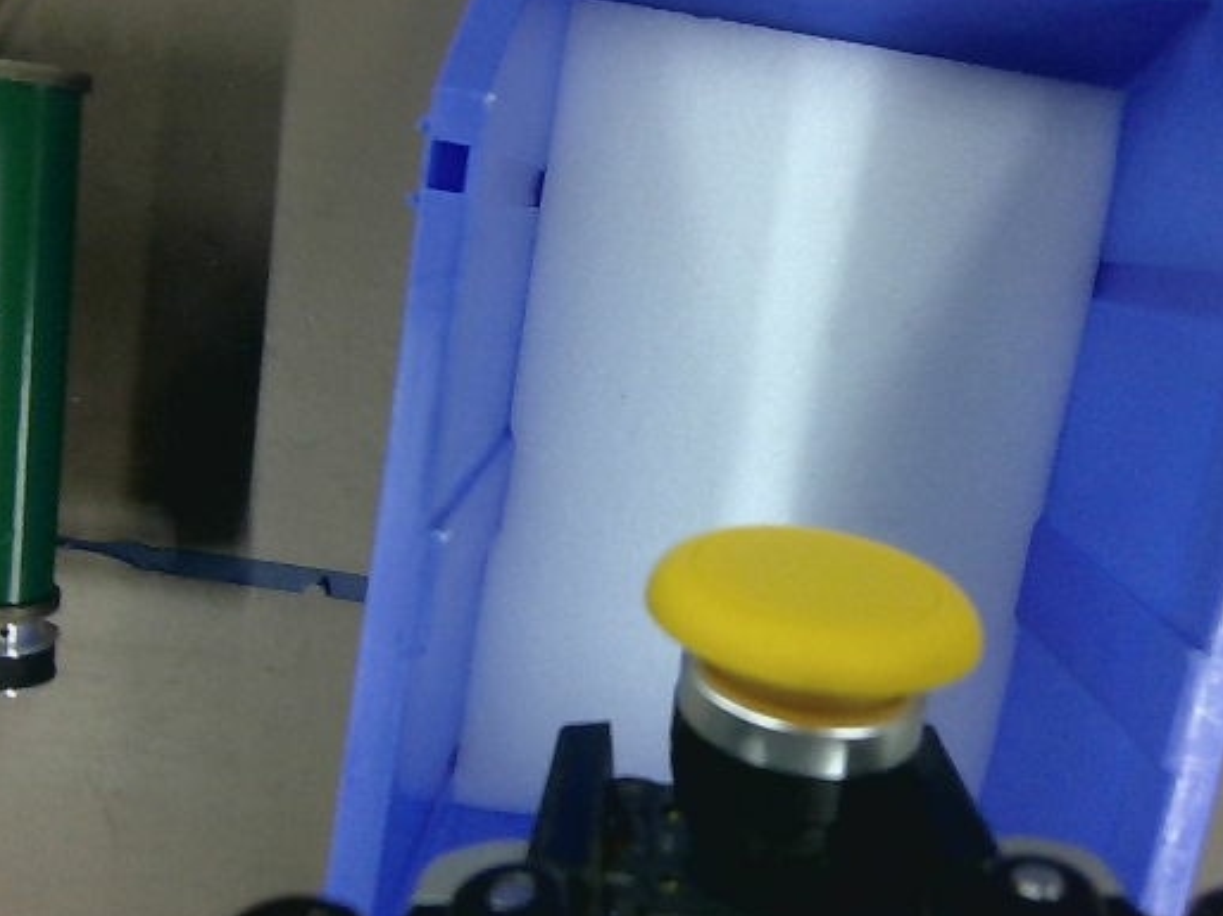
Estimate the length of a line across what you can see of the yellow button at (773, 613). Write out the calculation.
Physical size ~ 4.4 cm
Opposite edges: (649, 604), (979, 628)
Apparent size = sqrt((979 - 649)**2 + (628 - 604)**2) = 331 px
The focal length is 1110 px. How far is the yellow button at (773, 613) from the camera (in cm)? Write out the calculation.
Depth = focal length * physical size / apparent size = 1110 * 4.4 / 331 = 14.8 cm
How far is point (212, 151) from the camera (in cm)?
37.1
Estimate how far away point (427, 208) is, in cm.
23.4
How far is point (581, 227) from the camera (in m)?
0.341
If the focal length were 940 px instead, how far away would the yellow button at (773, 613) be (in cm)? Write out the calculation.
Depth = focal length * physical size / apparent size = 940 * 4.4 / 331 = 12.5 cm
